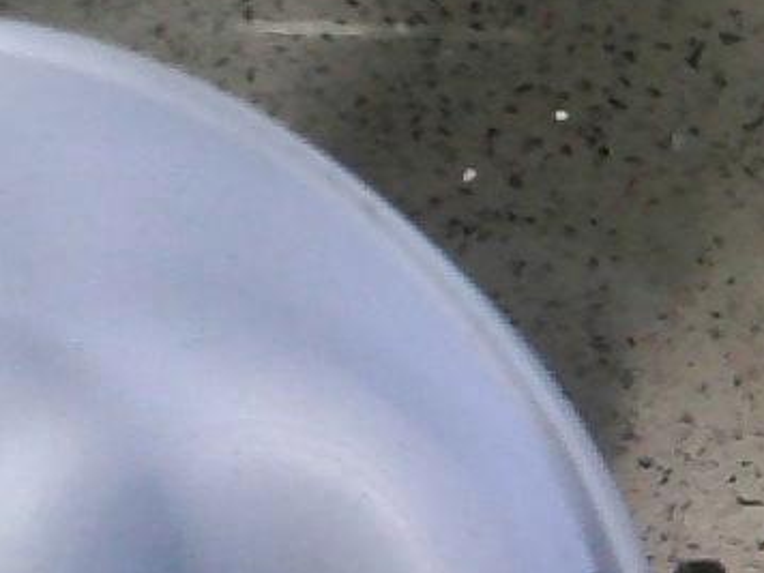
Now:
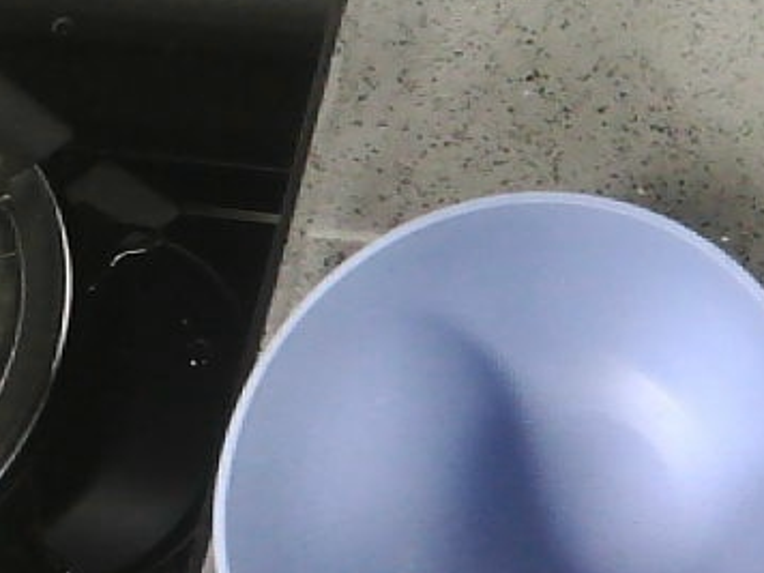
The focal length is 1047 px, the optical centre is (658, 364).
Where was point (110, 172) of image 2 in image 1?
out of view
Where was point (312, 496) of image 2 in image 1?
out of view
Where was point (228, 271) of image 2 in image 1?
out of view
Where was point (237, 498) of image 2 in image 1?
out of view
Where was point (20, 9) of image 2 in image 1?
out of view
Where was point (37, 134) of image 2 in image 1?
out of view
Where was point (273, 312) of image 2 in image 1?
out of view
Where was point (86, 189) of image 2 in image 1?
out of view
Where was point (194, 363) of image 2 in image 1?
out of view
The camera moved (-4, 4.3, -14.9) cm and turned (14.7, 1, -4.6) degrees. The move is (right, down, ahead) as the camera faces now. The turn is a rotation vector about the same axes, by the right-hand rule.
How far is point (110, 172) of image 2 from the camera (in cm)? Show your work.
In image 1: out of view, so can't triangulate
Estimated depth ≈ 36.1 cm
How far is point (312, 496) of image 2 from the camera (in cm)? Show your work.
In image 1: out of view, so can't triangulate
Estimated depth ≈ 28.9 cm
